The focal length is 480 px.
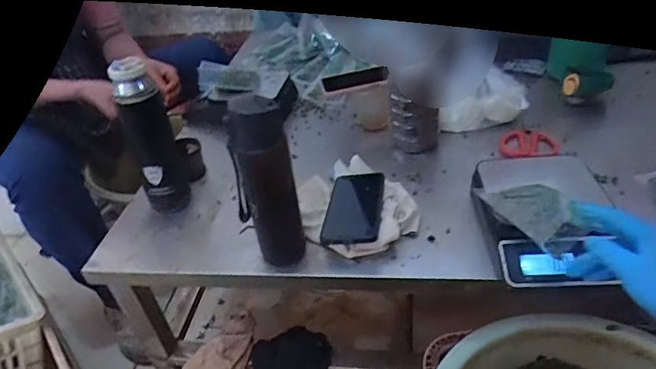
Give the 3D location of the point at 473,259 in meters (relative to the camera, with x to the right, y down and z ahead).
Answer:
(0.182, 0.094, 0.598)

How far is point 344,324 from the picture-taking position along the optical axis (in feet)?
3.51

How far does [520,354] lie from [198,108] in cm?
77.2

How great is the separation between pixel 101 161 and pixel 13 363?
1.363 ft

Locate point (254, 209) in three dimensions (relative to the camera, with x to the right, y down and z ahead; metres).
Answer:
(-0.091, 0.031, 0.598)

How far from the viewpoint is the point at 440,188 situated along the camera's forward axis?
742mm

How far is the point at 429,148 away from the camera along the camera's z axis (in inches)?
32.76

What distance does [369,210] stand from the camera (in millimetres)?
720

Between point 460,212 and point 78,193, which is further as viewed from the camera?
point 78,193

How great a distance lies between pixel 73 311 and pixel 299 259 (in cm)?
73.6

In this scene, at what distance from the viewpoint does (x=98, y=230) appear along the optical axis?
3.116 feet

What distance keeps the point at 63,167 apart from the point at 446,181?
69.2cm

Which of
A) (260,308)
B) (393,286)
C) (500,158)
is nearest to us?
(393,286)

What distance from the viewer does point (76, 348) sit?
112.0cm

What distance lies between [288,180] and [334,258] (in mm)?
125

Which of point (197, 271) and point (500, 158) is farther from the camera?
point (500, 158)

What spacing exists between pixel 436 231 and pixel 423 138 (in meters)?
0.21

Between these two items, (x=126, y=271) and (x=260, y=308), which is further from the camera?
(x=260, y=308)

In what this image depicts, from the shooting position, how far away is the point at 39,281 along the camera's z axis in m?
1.12

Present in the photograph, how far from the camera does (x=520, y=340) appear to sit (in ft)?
2.19

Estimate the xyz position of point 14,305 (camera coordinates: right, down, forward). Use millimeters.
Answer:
(-568, 219, 866)

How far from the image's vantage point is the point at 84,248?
930mm

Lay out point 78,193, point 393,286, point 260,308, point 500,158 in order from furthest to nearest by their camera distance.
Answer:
point 260,308 → point 78,193 → point 500,158 → point 393,286
